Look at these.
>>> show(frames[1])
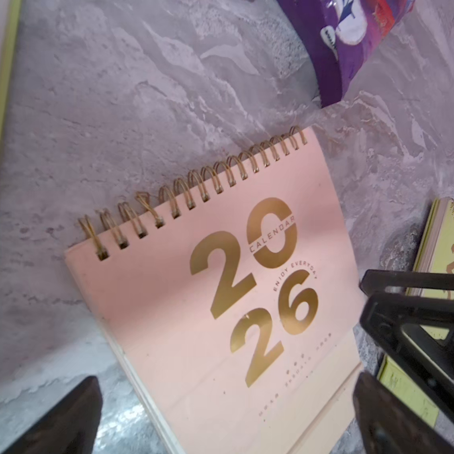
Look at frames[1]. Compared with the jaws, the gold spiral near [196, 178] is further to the left in the image.
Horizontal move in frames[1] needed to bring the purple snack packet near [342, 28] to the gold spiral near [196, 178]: left.
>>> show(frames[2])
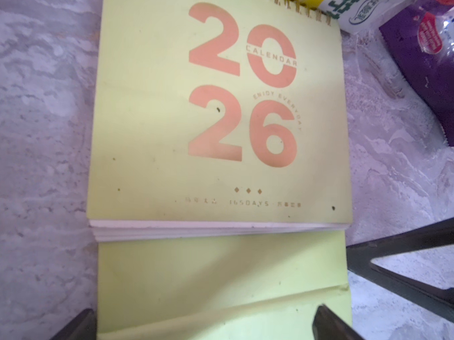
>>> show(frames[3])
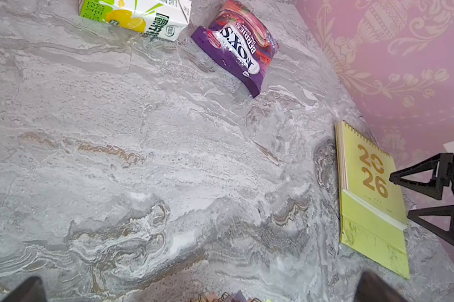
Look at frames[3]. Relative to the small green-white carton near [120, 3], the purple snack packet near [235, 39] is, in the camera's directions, 14.9 centimetres to the right, 2.1 centimetres down and 9.9 centimetres forward.
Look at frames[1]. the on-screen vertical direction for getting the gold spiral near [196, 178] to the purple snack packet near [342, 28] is up
